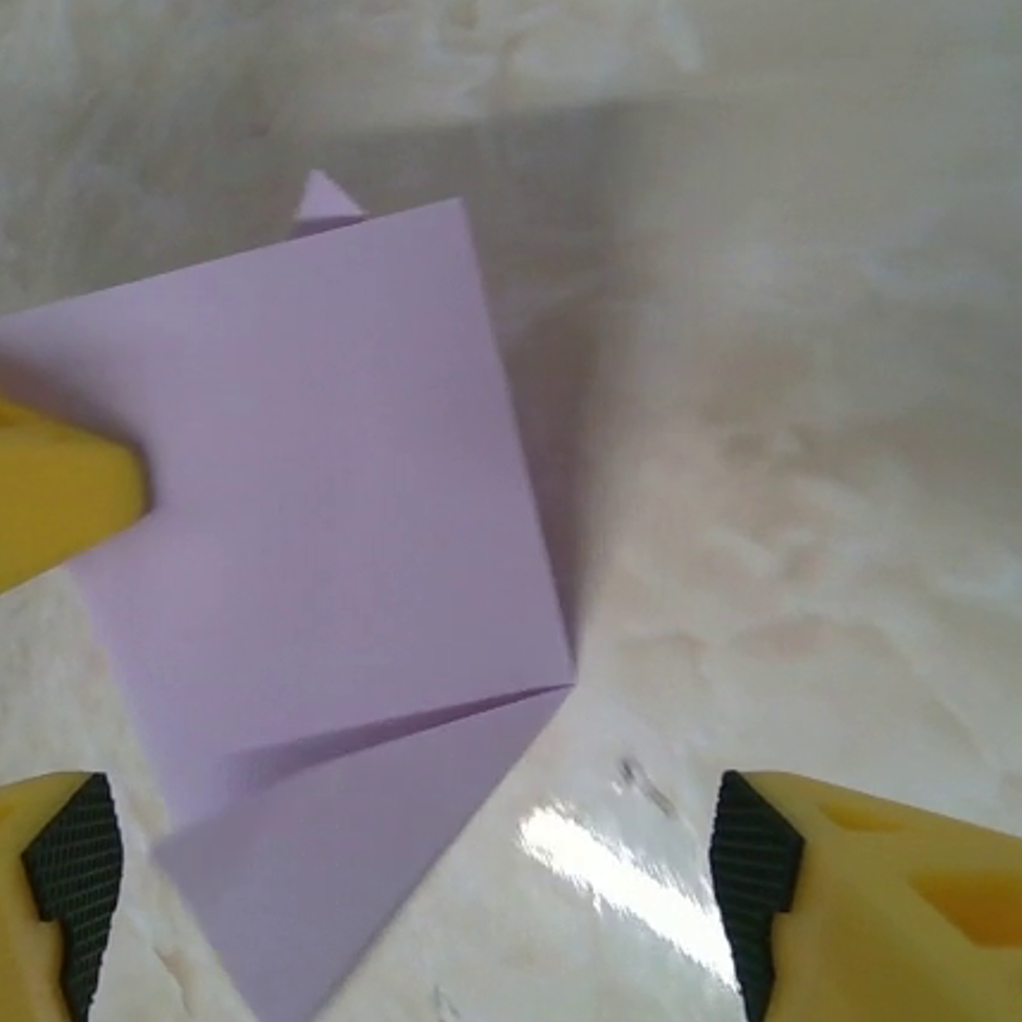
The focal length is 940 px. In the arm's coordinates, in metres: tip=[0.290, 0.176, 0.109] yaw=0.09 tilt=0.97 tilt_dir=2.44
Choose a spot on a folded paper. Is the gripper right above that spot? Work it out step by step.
Folded paper: at (318, 503)
Spot straight below the gripper: (820, 740)
Error right in the image ≈ -0.071 m
Error up in the image ≈ 0.044 m
Image right, in the arm's axes = (cos(yaw), sin(yaw)) = (cos(0.09), sin(0.09)) = (0.996, 0.090)
Image up, in the arm's axes = (-sin(yaw), cos(yaw)) = (-0.090, 0.996)
Move = error right * image right + error up * image up = -0.071 * (0.996, 0.090) + 0.044 * (-0.090, 0.996) = (-0.075, 0.037) m
Goal = tip + move = (0.290, 0.176) + (-0.075, 0.037) = (0.215, 0.213) m
Distance to move = sqrt((-0.075)^2 + 0.037^2) = 0.084 m
Lined up (within 0.02 m)? 0.084 >= 0.02, so no
